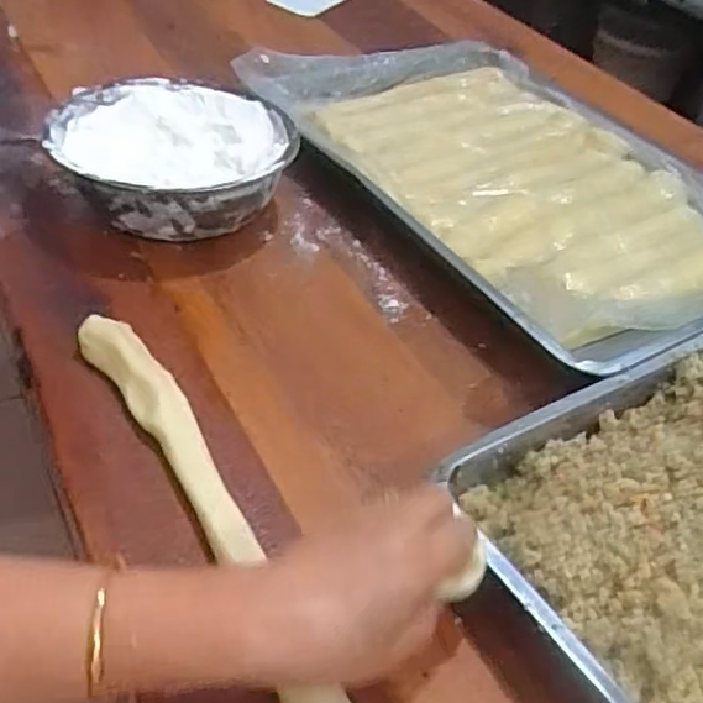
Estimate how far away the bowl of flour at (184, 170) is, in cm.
72.3
